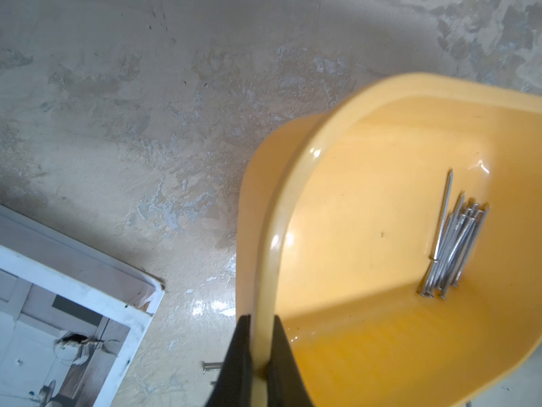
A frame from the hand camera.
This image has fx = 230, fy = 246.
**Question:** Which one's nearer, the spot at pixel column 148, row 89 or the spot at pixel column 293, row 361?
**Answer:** spot at pixel column 293, row 361

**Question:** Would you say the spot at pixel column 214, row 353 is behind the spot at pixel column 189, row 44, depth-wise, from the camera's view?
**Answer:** Yep

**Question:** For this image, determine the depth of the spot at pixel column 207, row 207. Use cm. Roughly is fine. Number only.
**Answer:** 20

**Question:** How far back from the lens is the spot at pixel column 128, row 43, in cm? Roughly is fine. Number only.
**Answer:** 18

